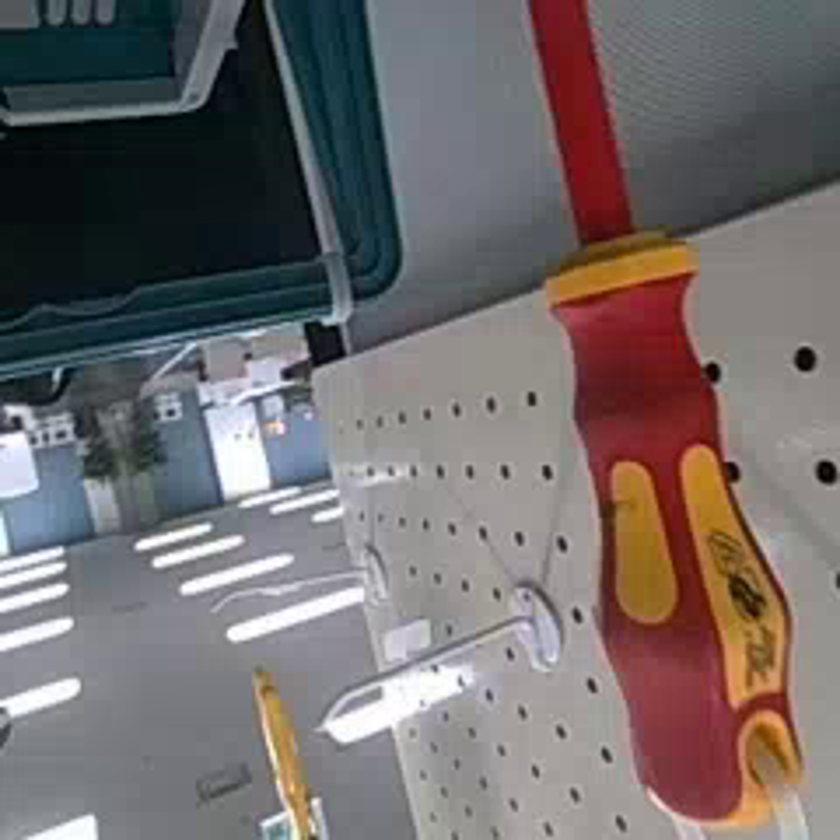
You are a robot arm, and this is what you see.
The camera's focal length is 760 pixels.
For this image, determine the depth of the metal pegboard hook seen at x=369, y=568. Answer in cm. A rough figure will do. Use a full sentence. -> Along the camera's viewing axis, the metal pegboard hook seen at x=369, y=568 is 49 centimeters out.
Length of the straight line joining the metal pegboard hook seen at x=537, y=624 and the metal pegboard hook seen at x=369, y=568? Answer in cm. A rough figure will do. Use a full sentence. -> The actual distance between the metal pegboard hook seen at x=537, y=624 and the metal pegboard hook seen at x=369, y=568 is close to 18 centimeters.
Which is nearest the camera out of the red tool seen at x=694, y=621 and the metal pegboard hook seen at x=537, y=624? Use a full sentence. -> Between the red tool seen at x=694, y=621 and the metal pegboard hook seen at x=537, y=624, the lens is nearest to the red tool.
